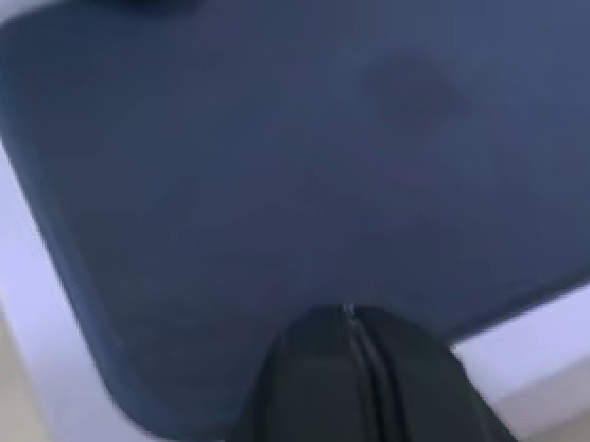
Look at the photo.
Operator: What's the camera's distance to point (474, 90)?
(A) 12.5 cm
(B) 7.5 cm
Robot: A
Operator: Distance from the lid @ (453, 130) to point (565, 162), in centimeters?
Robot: 1.6 cm.
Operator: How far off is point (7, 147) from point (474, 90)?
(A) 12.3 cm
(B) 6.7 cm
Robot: B
